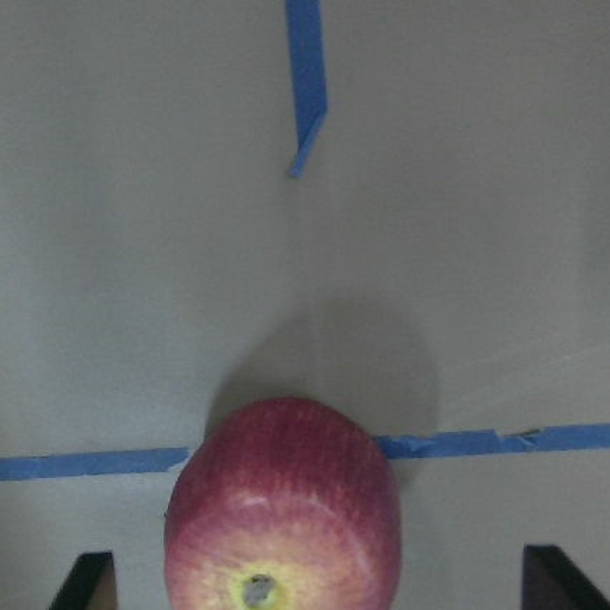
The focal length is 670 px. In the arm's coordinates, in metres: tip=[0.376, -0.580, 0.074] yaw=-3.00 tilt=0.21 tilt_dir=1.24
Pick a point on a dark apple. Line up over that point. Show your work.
Dark apple: at (283, 531)
Spot straight below the gripper: (316, 514)
Error right in the picture: about -0.009 m
Error up in the picture: about -0.005 m
Picture right, in the arm's axes = (cos(yaw), sin(yaw)) = (cos(-3.00), sin(-3.00)) = (-0.990, -0.141)
Picture up, in the arm's axes = (-sin(yaw), cos(yaw)) = (0.141, -0.990)
Move = error right * picture right + error up * picture up = -0.009 * (-0.990, -0.141) + (-0.005) * (0.141, -0.990) = (0.008, 0.006) m
Goal = tip + move = (0.376, -0.580) + (0.008, 0.006) = (0.384, -0.574) m
Length of the move = sqrt(0.008^2 + 0.006^2) = 0.010 m
Lined up to begin with (within 0.02 m)? 0.010 < 0.02, so yes
